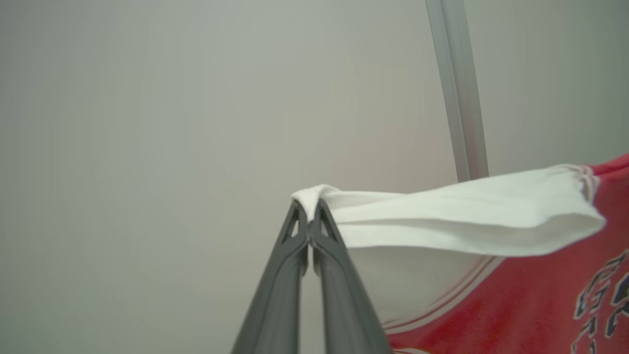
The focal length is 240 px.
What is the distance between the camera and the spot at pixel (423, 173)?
The camera is 39.3 centimetres from the spot at pixel (423, 173).
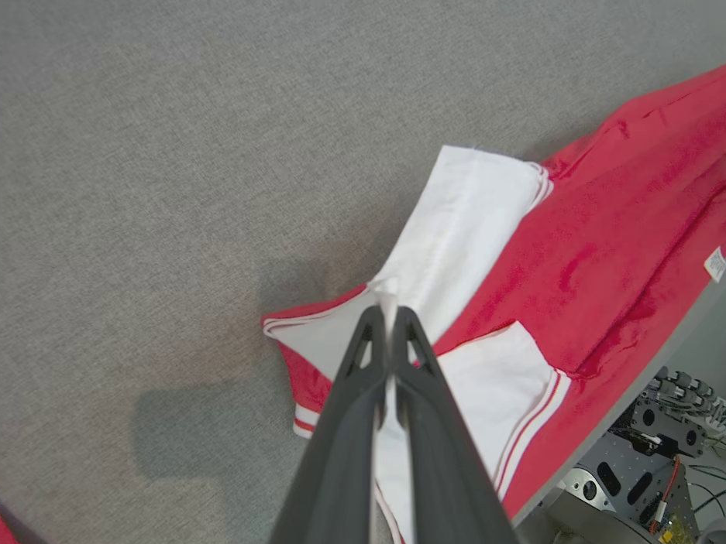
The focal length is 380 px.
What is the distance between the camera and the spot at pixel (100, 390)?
The camera is 19.9 centimetres from the spot at pixel (100, 390).
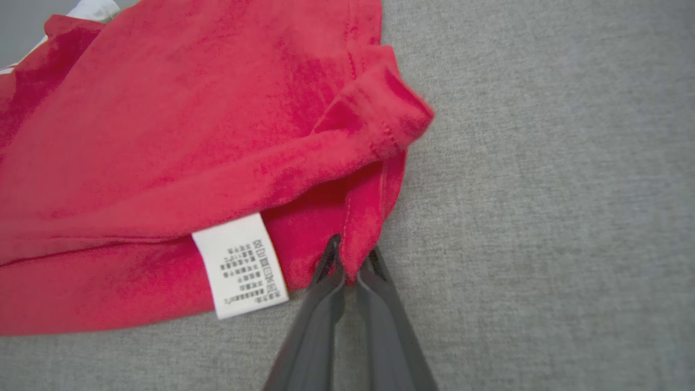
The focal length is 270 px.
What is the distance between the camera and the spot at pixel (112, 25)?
The camera is 17.7 centimetres from the spot at pixel (112, 25).
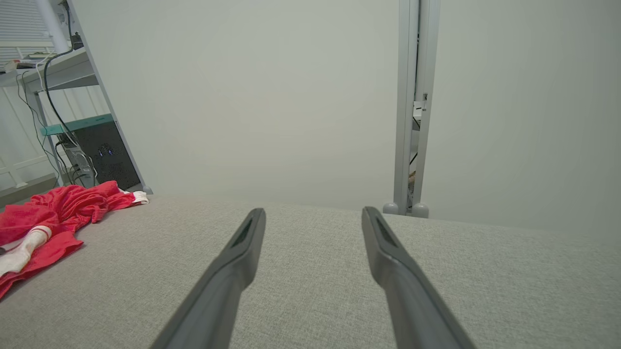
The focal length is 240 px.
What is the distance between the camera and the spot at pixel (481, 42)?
The camera is 43.2 centimetres from the spot at pixel (481, 42).
